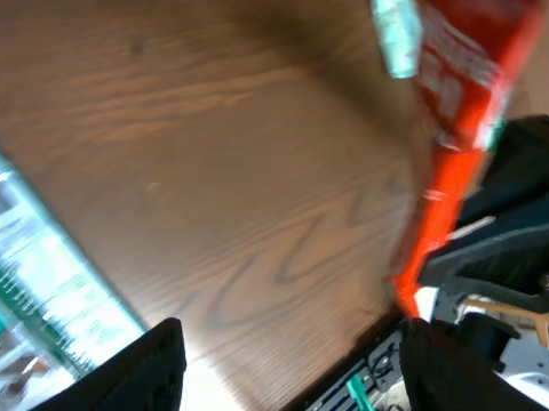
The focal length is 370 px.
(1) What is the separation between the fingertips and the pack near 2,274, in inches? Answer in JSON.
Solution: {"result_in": 13.2}
